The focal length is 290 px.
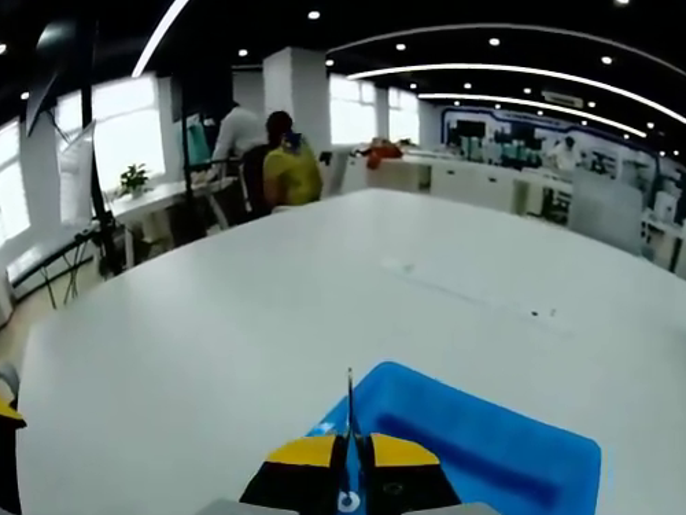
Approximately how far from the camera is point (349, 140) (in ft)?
17.641

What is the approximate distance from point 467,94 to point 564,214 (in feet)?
11.034

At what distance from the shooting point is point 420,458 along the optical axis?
2.84 inches

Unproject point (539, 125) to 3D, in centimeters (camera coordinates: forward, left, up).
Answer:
(452.6, -397.4, 287.5)

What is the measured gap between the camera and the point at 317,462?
0.070m

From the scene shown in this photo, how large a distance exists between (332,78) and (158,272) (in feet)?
17.951

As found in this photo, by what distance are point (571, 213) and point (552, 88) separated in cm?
455.5

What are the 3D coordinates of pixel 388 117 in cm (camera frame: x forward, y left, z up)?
(557.8, -93.6, 298.3)

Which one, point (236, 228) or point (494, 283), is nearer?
point (494, 283)

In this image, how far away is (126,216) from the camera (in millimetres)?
1501

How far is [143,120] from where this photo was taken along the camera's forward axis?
10.316ft

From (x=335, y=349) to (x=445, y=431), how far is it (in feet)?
0.465

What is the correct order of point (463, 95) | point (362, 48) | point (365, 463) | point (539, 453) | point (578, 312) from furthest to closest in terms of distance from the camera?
point (463, 95) → point (362, 48) → point (578, 312) → point (539, 453) → point (365, 463)

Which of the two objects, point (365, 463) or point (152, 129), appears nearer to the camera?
point (365, 463)

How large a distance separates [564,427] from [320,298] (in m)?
0.313

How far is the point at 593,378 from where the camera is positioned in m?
0.196

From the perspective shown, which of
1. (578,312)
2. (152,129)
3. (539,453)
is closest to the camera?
(539,453)

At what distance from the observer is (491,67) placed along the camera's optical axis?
3.408 m

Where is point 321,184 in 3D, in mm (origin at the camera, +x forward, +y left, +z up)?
(1840, 138, 474)

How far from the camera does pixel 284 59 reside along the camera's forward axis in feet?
10.734

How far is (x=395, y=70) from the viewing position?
14.585ft

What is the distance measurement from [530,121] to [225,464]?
670.7cm

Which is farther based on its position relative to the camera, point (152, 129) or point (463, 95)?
point (463, 95)
